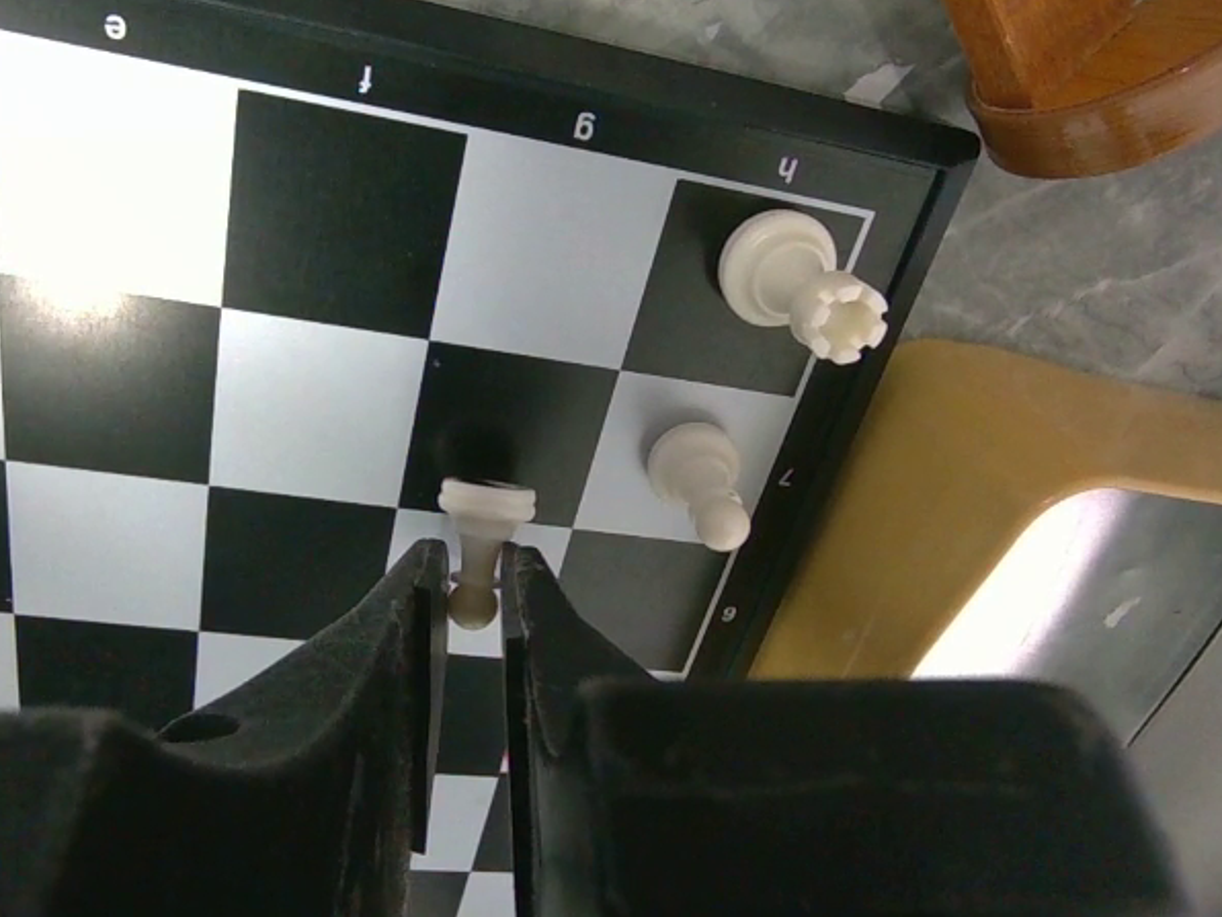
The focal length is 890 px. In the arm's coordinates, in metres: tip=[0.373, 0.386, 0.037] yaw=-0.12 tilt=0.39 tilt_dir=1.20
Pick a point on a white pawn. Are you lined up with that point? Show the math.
White pawn: at (696, 460)
Where the gripper would land: (472, 526)
Offset right in the picture ~ 0.038 m
Offset up in the picture ~ 0.015 m
Picture right, in the arm's axes = (cos(yaw), sin(yaw)) = (cos(-0.12), sin(-0.12)) = (0.993, -0.120)
Picture up, in the arm's axes = (-sin(yaw), cos(yaw)) = (0.120, 0.993)
Move = offset right * picture right + offset up * picture up = 0.038 * (0.993, -0.120) + 0.015 * (0.120, 0.993) = (0.040, 0.010) m
New position = tip + move = (0.373, 0.386) + (0.040, 0.010) = (0.413, 0.396) m
Length of the move = sqrt(0.040**2 + 0.010**2) = 0.041 m
Lined up (within 0.02 m)? 0.041 >= 0.02, so no
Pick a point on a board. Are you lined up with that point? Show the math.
Board: at (121, 273)
Where the gripper would land: (472, 526)
Offset right in the picture ~ -0.050 m
Offset up in the picture ~ 0.048 m
Picture right, in the arm's axes = (cos(yaw), sin(yaw)) = (cos(-0.12), sin(-0.12)) = (0.993, -0.120)
Picture up, in the arm's axes = (-sin(yaw), cos(yaw)) = (0.120, 0.993)
Move = offset right * picture right + offset up * picture up = -0.050 * (0.993, -0.120) + 0.048 * (0.120, 0.993) = (-0.044, 0.054) m
New position = tip + move = (0.373, 0.386) + (-0.044, 0.054) = (0.329, 0.440) m
Length of the move = sqrt((-0.044)**2 + 0.054**2) = 0.070 m
Lined up (within 0.02 m)? 0.070 >= 0.02, so no
